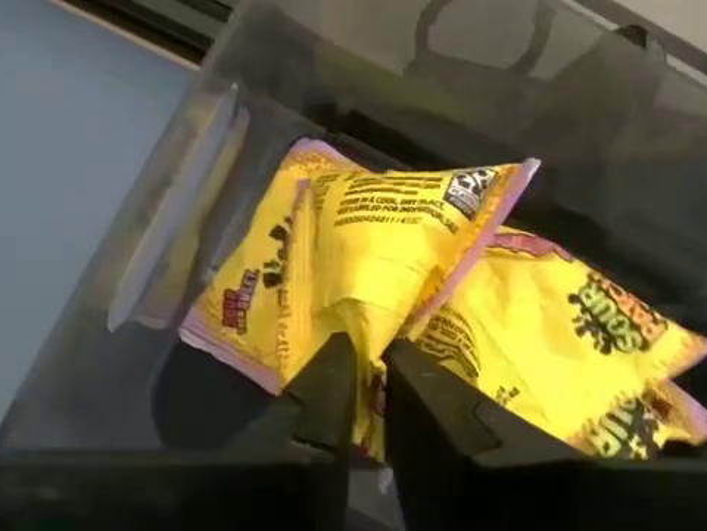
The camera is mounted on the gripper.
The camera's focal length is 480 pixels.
Of the two, the spot at (528, 400) and the spot at (455, 393), which one is farther back? spot at (528, 400)
Of the two, the spot at (301, 278) and the spot at (697, 373), which one is farther back? spot at (697, 373)
Of the two, the top yellow packet @ (383, 235) and the spot at (323, 40), which one is farther back? spot at (323, 40)
how about the spot at (576, 407), is it farther than 23 cm from the camera
Yes or no? no
distance from camera to the spot at (476, 229) (centimetres)? 11
How far would I have to move to get from the spot at (697, 373) to the top yellow packet @ (383, 235) in a straight line (centimetres)? 15
What distance separates the spot at (455, 393) from the spot at (476, 229) (centimetres)? 5
